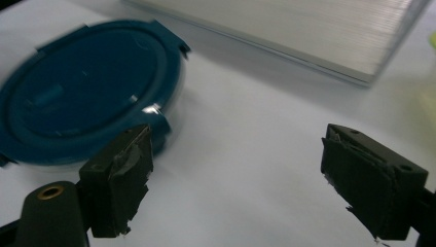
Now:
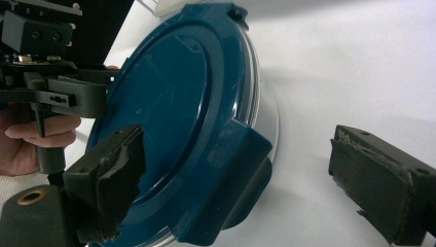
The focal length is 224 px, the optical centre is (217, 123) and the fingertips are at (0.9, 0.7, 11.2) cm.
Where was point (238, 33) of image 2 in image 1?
[180, 59]
